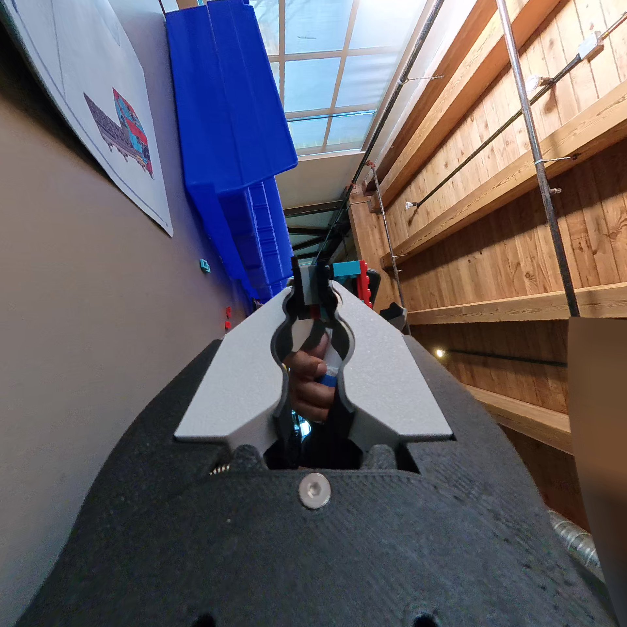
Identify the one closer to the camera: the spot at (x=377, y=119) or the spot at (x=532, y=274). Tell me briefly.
Closer: the spot at (x=532, y=274)

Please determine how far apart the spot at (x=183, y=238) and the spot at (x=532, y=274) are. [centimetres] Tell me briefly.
Close to 337 cm.

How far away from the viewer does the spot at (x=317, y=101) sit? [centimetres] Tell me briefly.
Roughly 334 cm.

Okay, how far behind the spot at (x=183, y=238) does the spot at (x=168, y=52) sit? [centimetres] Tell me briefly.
Something like 8 cm.

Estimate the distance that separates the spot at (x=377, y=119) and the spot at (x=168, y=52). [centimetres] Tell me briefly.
~442 cm

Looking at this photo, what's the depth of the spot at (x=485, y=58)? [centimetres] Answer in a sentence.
The depth is 237 cm.

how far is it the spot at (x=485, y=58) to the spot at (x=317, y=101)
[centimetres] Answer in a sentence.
That's roughly 183 cm.

